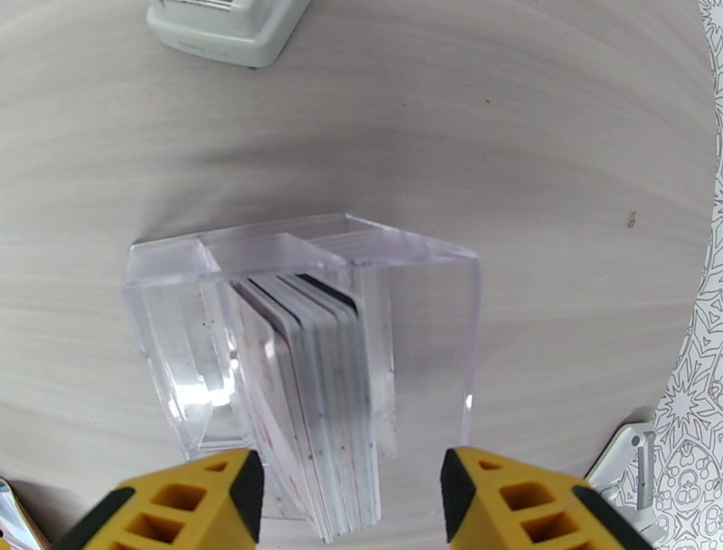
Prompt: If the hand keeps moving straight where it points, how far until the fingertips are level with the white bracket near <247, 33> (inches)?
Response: Something like 2.4 inches.

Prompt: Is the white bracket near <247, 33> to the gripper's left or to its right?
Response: Left, no doubt.

